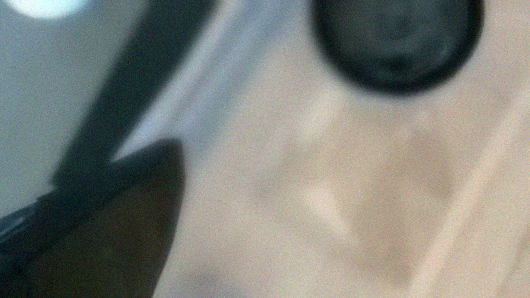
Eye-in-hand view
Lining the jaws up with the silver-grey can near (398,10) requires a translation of twenty-two millimetres right and sixteen millimetres up.
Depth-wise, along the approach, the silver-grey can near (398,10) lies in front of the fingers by seventy-seven millimetres.
